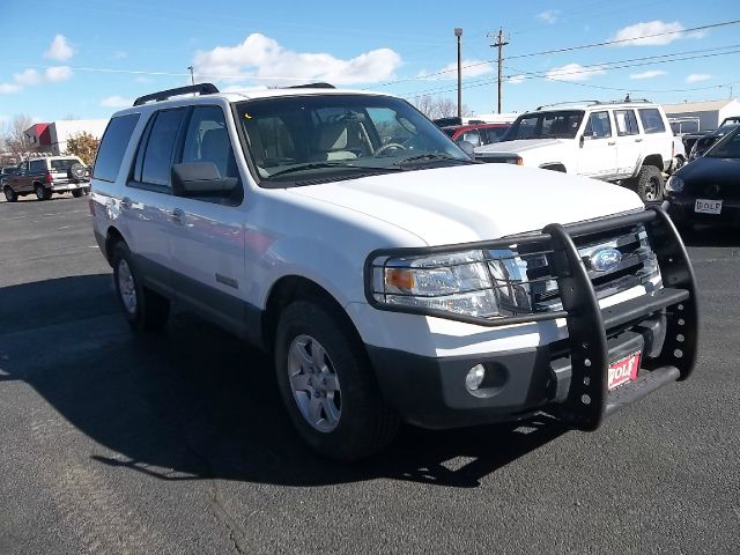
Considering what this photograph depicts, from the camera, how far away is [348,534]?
2.90 m

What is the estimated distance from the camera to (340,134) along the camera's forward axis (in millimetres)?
4395

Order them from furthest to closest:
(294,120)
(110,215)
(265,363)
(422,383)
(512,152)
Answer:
(512,152) → (110,215) → (265,363) → (294,120) → (422,383)

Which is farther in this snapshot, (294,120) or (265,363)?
(265,363)

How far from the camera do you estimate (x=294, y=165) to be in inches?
160

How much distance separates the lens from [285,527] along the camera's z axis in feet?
9.78

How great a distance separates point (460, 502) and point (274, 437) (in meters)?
1.24

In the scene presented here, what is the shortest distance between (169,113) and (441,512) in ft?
12.1

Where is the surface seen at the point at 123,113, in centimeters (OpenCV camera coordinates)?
(-228, -151, 626)

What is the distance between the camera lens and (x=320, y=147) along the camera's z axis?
14.0 feet

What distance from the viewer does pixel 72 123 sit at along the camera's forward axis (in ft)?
235

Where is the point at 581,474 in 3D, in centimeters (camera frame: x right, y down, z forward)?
(102, 95, 329)

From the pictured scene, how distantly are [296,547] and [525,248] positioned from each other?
161 cm

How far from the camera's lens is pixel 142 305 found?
5930 mm

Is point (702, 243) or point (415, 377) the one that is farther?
point (702, 243)

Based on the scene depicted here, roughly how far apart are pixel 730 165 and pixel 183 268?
717 cm

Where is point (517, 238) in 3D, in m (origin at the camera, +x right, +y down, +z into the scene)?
(0.63, -0.16, 2.89)

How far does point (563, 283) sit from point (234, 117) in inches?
93.1

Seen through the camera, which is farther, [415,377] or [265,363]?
[265,363]

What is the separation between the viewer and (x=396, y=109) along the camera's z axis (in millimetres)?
4914

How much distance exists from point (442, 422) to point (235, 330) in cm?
174

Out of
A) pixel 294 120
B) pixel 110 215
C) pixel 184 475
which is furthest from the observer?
pixel 110 215

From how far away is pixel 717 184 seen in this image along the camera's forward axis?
336 inches
